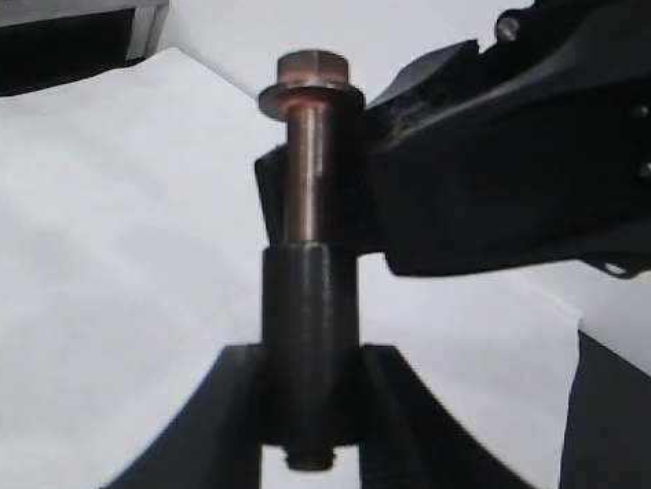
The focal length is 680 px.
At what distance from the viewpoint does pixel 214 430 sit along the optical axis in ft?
0.284

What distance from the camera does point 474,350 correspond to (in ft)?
2.123

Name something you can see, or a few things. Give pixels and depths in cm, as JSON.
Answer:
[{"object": "copper-coloured bolt", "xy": [308, 172], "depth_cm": 12.2}, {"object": "black cylindrical sleeve", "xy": [306, 295], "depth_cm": 11.5}]

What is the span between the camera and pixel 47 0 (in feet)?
2.265

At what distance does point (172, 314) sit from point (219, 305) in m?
0.044

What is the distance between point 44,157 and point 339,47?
35.1 cm

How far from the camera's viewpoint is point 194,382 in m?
0.477

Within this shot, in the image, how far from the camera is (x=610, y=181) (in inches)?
5.20

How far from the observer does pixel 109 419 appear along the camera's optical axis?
42.7cm

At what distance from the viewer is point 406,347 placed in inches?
23.84

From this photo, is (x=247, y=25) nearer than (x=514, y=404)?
No

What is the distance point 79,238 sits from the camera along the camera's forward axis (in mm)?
531

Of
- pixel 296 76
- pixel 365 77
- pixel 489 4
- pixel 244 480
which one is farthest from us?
pixel 365 77

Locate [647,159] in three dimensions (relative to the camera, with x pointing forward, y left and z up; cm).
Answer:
(13.2, -6.1, 1.6)

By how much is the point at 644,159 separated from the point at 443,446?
0.079 metres

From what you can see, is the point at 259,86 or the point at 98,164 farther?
the point at 259,86

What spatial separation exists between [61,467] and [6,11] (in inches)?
17.94

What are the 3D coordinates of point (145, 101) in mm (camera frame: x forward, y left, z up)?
(730, 197, 156)
